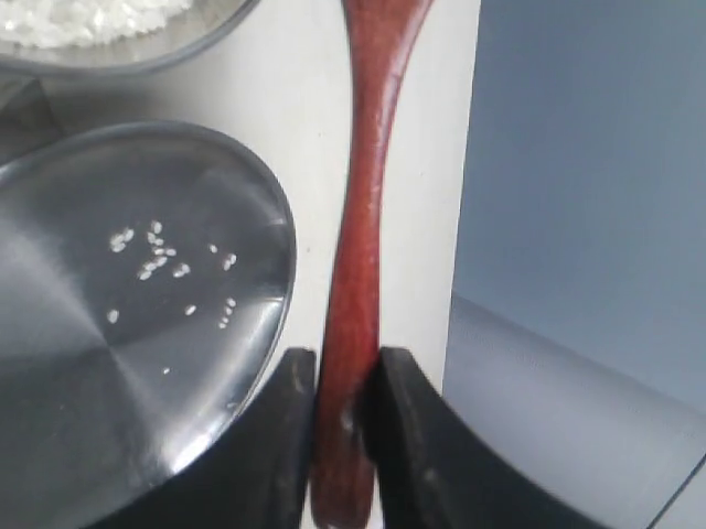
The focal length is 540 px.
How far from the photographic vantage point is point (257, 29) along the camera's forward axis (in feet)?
0.781

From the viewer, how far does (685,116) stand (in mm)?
634

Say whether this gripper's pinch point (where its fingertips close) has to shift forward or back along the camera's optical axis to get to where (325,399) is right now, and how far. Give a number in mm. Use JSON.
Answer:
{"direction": "back", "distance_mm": 19}

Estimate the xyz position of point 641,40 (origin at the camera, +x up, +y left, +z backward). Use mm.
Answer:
(227, -325, -614)

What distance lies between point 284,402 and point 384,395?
20 mm

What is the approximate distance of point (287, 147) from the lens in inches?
11.24

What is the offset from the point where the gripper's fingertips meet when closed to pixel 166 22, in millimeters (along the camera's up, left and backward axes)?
(87, 46, -17)

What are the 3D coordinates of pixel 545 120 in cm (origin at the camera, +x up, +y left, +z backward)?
(16.5, -26.3, -73.9)

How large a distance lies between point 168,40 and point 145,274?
0.400ft

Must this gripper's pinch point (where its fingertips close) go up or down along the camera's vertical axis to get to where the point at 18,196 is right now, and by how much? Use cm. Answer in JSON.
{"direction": "up", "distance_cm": 4.6}

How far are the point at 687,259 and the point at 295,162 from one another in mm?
656

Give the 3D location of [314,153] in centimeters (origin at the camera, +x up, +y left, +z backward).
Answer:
(5.1, 2.1, -30.8)

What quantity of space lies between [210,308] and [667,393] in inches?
34.82

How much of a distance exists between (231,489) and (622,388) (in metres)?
1.034

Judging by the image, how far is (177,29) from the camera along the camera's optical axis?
0.449 feet

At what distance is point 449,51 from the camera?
40.5 cm

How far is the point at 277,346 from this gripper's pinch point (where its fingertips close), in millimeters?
240

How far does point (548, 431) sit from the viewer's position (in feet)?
3.765

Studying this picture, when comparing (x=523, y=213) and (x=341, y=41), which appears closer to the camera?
(x=341, y=41)

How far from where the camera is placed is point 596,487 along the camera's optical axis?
3.792ft

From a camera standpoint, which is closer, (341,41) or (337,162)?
(341,41)

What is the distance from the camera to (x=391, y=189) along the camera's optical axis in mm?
407

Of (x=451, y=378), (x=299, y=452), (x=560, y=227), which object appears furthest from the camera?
(x=451, y=378)

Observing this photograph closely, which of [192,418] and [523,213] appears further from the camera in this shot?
[523,213]

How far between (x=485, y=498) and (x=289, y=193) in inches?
9.76

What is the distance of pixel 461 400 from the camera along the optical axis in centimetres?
127.2

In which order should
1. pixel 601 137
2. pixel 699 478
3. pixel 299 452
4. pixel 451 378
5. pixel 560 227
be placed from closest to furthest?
pixel 299 452 → pixel 601 137 → pixel 560 227 → pixel 699 478 → pixel 451 378
